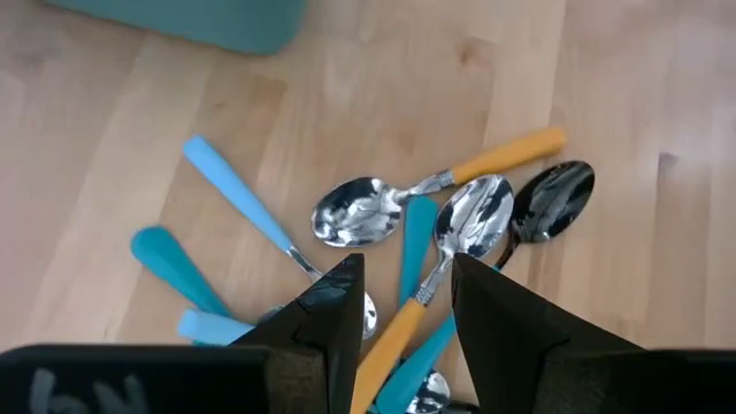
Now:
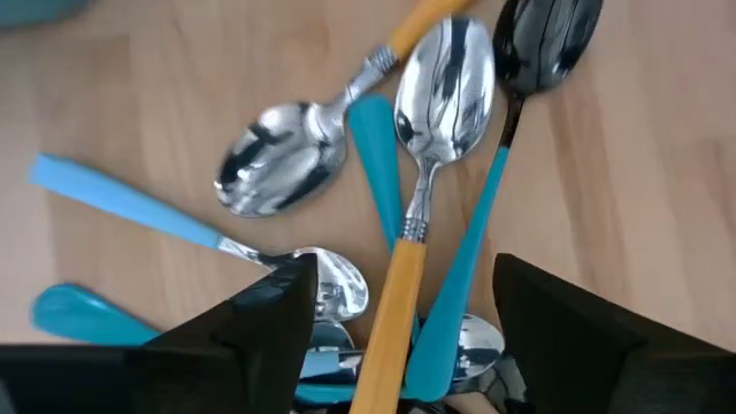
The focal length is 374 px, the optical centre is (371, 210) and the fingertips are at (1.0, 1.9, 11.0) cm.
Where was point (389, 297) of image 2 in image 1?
[388, 335]
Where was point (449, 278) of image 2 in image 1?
[428, 341]
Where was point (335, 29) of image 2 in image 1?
[419, 143]
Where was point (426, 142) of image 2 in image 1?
[452, 244]
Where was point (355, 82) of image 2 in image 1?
[421, 184]
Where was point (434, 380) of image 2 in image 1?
[396, 404]
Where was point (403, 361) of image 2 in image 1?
[381, 383]
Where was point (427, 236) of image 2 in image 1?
[429, 303]
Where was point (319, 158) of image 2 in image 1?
[388, 222]
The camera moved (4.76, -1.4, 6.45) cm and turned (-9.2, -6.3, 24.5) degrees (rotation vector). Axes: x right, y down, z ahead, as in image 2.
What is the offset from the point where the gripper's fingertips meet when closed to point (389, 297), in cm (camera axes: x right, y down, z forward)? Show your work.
In image 1: (388, 335)
Lens distortion: small
Corrected for the turn = (388, 335) rotated by (9.2, 6.3, -24.5) degrees = (464, 248)
Disparity in x = 464 - 389 = 75 px
Pixels from centre = 464 - 371 = 93 px
Depth = (focal length · move right - pixels from centre · move ahead) / disparity = (374 · 4.76 - 93 · 6.45) / 75 = (1780.24 - 599.85) / 75 = 1180.39 / 75 = 15.7 cm
Right of the camera = (x - centre x) · depth / focal length = (389 - 371) · 15.7 / 374 = 0.8 cm
Down from the camera = (y - centre y) · depth / focal length = (297 - 210) · 15.7 / 374 = 3.7 cm
Offset = (right, down, depth) - fingertips = (0.8, 3.7, 15.7) - (1.0, 1.9, 11.0) = (-0.2, 1.8, 4.7) cm
Between the fingers? no
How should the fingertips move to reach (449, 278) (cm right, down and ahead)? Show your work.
In image 1: (428, 341)
Lens distortion: small
Corrected for the turn = (428, 341) rotated by (9.2, 6.3, -24.5) degrees = (504, 238)
Disparity in x = 504 - 449 = 55 px
Pixels from centre = 504 - 371 = 133 px
Depth = (focal length · move right - pixels from centre · move ahead) / disparity = (374 · 4.76 - 133 · 6.45) / 55 = (1780.24 - 857.85) / 55 = 922.39 / 55 = 16.8 cm
Right of the camera = (x - centre x) · depth / focal length = (449 - 371) · 16.8 / 374 = 3.5 cm
Down from the camera = (y - centre y) · depth / focal length = (278 - 210) · 16.8 / 374 = 3.1 cm
Offset = (right, down, depth) - fingertips = (3.5, 3.1, 16.8) - (1.0, 1.9, 11.0) = (2.5, 1.2, 5.8) cm
Between the fingers? no
